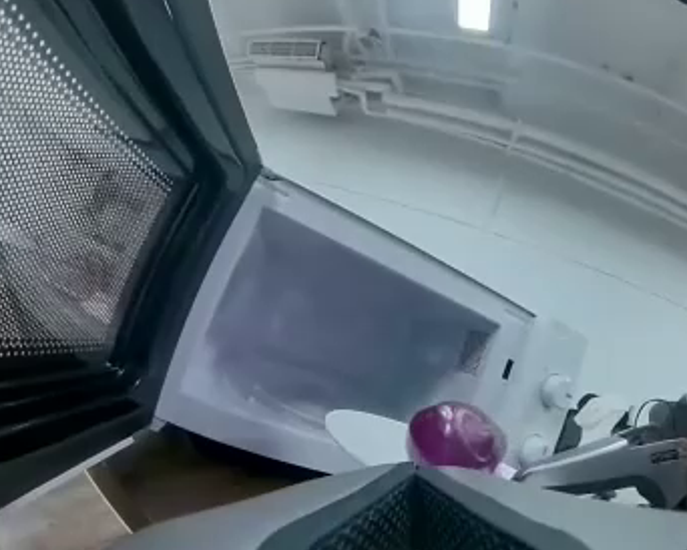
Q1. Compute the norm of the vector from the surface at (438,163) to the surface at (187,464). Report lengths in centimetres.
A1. Approximately 290 cm.

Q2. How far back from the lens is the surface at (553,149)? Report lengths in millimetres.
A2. Approximately 1881 mm.

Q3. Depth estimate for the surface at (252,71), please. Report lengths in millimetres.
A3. Approximately 2982 mm.

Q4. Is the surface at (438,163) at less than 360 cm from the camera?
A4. Yes.

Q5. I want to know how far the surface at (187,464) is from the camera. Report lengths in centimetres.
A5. Approximately 22 cm.

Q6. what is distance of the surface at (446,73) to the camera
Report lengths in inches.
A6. Approximately 91 in.

